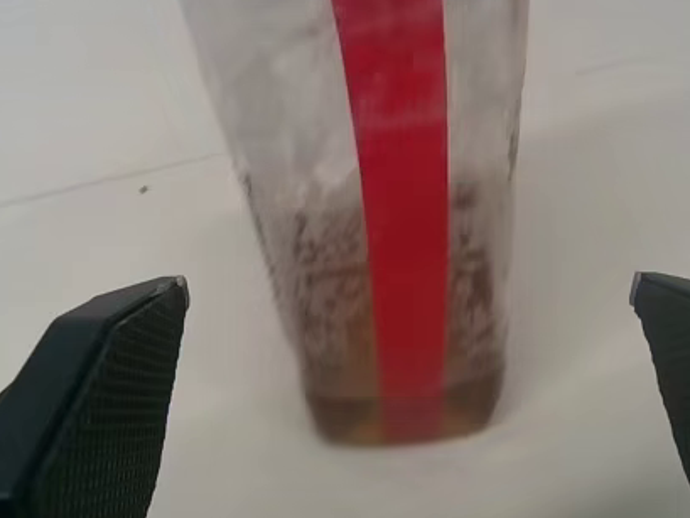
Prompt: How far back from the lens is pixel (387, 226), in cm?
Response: 11.0 cm from the camera.

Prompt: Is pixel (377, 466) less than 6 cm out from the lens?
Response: No

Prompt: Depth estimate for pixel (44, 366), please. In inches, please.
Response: Depth: 2.8 in.

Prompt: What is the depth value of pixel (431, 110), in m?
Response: Depth: 0.096 m.

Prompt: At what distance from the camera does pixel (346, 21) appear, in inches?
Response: Its depth is about 3.5 in.

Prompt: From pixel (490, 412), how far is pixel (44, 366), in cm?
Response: Somewhere around 10.3 cm.

